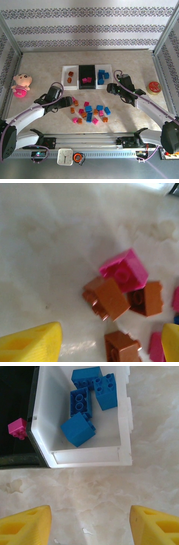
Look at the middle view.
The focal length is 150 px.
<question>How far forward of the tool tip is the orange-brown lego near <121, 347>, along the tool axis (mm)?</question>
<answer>18 mm</answer>
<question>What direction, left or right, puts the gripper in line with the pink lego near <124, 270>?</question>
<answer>Right</answer>
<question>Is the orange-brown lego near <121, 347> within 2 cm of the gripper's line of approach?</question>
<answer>No</answer>
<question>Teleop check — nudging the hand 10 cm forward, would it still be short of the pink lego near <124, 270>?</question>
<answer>No</answer>
